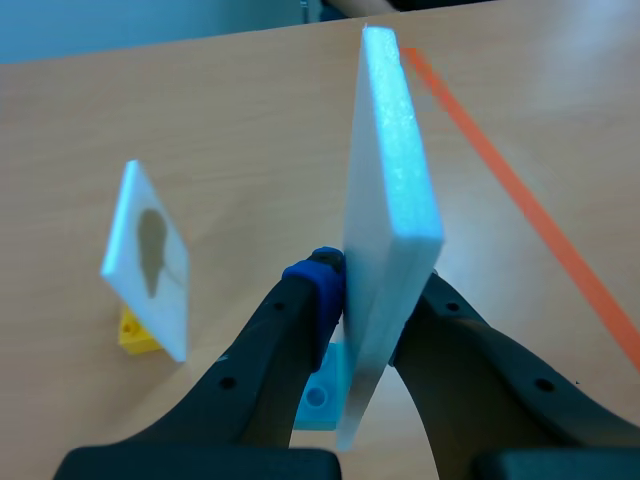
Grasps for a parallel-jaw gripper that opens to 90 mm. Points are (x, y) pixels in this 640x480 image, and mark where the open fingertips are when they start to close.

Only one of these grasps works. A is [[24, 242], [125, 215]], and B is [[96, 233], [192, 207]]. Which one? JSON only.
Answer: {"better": "B", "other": "misses"}

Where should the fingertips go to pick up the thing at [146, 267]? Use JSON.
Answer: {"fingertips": [[105, 224], [184, 220]]}

